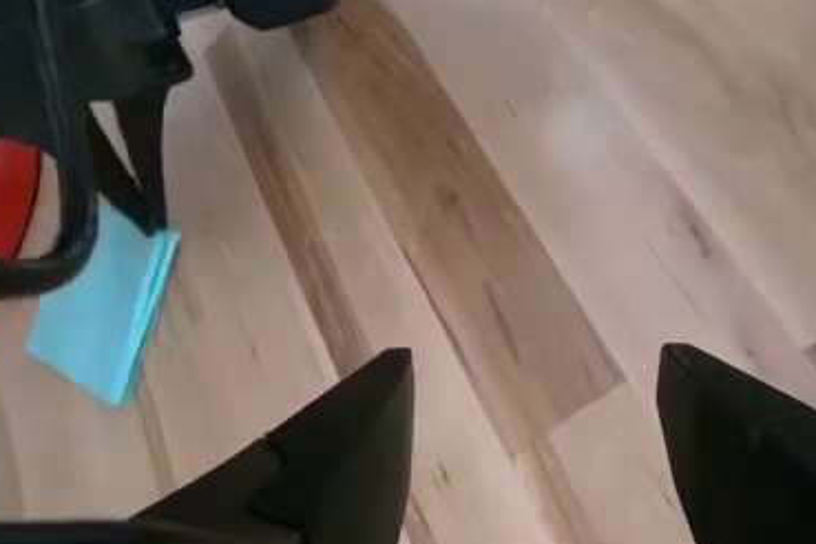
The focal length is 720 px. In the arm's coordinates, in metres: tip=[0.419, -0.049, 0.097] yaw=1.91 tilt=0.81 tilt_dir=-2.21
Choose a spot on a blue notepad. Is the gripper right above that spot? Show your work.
Blue notepad: at (93, 323)
Spot straight below the gripper: (706, 409)
Offset right in the picture ≈ -0.261 m
Offset up in the picture ≈ 0.044 m
Picture right, in the arm's axes = (cos(yaw), sin(yaw)) = (cos(1.91), sin(1.91)) = (-0.333, 0.943)
Picture up, in the arm's axes = (-sin(yaw), cos(yaw)) = (-0.943, -0.333)
Move = offset right × picture right + offset up × picture up = -0.261 × (-0.333, 0.943) + 0.044 × (-0.943, -0.333) = (0.045, -0.261) m
Target = tip + move = (0.419, -0.049) + (0.045, -0.261) = (0.464, -0.310) m
Length of the move = √(0.045² + (-0.261)²) = 0.265 m
Lined up (within 0.02 m)? 0.265 ≥ 0.02, so no
